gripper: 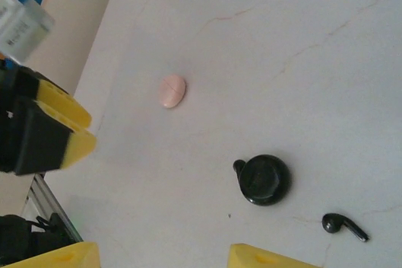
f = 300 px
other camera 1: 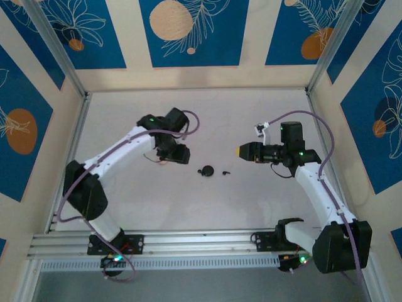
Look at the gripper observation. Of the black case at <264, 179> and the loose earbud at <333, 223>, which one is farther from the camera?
black case

